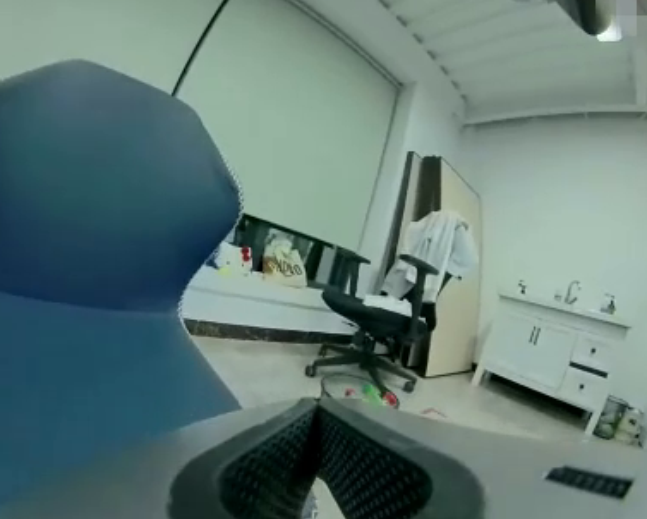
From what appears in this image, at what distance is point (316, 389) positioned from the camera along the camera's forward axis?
1180mm

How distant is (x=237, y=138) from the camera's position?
159.1 cm

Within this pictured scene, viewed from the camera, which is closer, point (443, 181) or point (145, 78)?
point (145, 78)

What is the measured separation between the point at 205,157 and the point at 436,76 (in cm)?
292.3

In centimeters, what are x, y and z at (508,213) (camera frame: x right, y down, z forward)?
(189.0, -48.4, 232.7)

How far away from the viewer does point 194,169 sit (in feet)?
1.316

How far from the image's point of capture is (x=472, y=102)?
2600 millimetres

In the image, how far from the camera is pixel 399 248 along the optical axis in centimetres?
210.2

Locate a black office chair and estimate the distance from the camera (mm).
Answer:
(374, 323), 1190 mm

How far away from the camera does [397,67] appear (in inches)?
84.94

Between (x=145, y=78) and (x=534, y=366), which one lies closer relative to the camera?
(x=145, y=78)

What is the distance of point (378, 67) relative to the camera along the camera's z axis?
2.159 m

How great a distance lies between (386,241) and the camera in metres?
2.172

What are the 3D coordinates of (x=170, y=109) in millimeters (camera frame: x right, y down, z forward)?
(-274, -277, 396)

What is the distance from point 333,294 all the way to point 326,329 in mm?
591

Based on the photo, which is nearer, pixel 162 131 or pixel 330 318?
pixel 162 131

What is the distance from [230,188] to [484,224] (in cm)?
278.9

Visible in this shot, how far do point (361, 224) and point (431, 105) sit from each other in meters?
1.504
